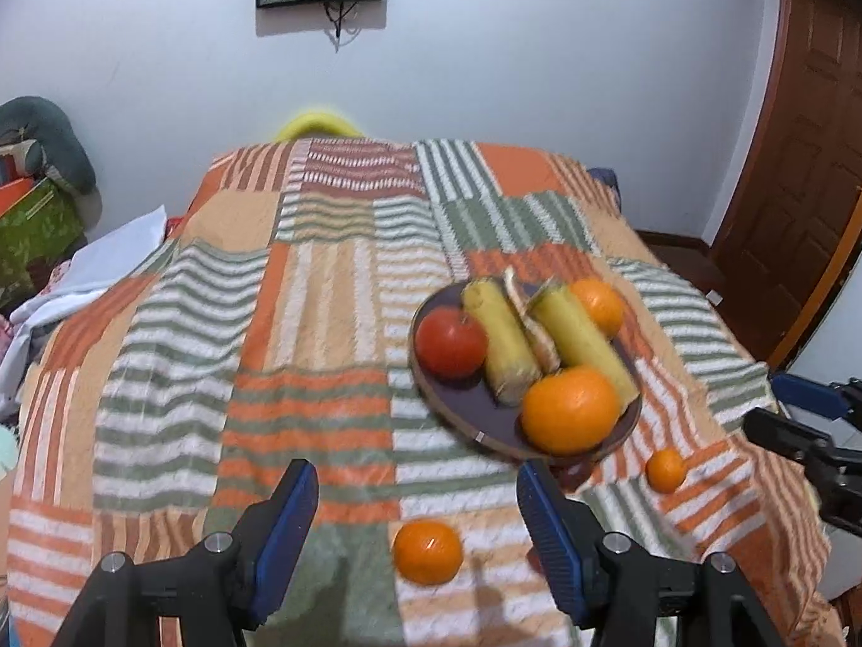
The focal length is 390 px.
Considering only width, is the tomato at [451, 343] narrow enough to pass between fingers opened to 9cm? True or false?
Answer:
True
Express, in the camera's frame, the shift needed to bring the tomato at [451, 343] to the location of the dark plate at [469, 405]: left/right, up/down, forward/back. Answer in centimetres. Use signs: + is right and down and forward.
Answer:
(1.3, 4.2, 1.0)
